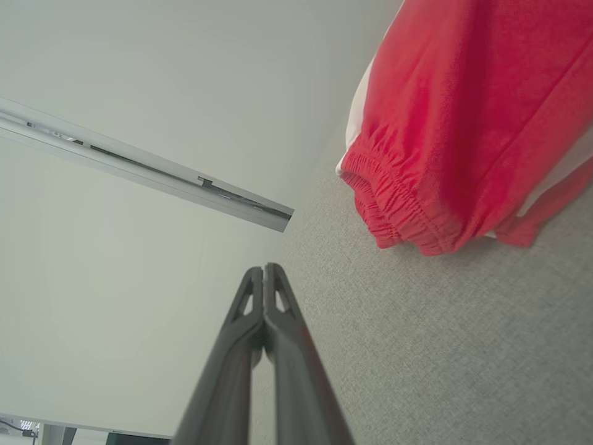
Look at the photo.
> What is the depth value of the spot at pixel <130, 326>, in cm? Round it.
82 cm from the camera.
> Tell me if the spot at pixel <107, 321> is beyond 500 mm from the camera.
yes
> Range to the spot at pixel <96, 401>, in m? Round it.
About 0.89 m.
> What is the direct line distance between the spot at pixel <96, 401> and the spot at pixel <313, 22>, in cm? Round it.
Roughly 124 cm in a straight line.
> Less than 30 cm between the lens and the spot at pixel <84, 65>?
no
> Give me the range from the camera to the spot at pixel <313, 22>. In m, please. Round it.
The spot at pixel <313, 22> sits about 0.63 m away.
